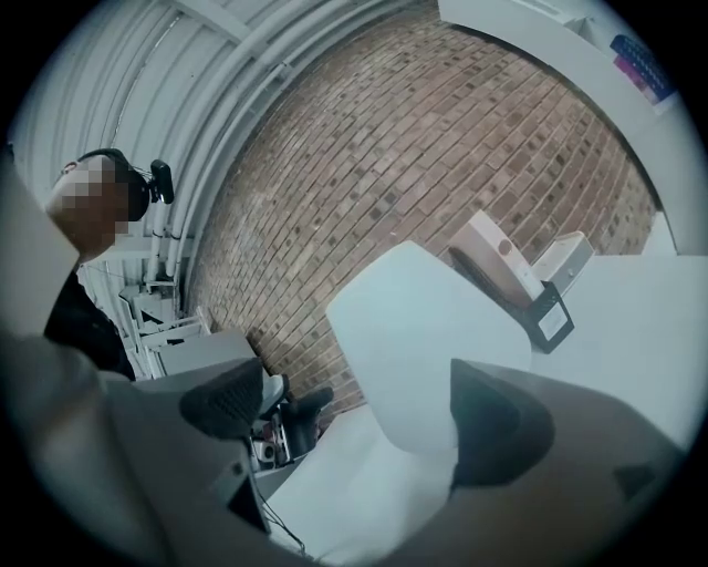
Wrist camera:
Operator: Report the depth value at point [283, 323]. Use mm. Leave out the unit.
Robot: 815
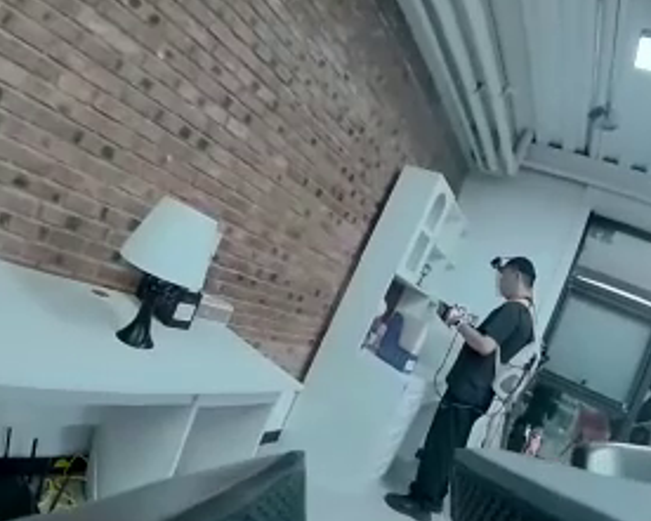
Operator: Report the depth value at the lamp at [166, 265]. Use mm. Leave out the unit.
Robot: 762
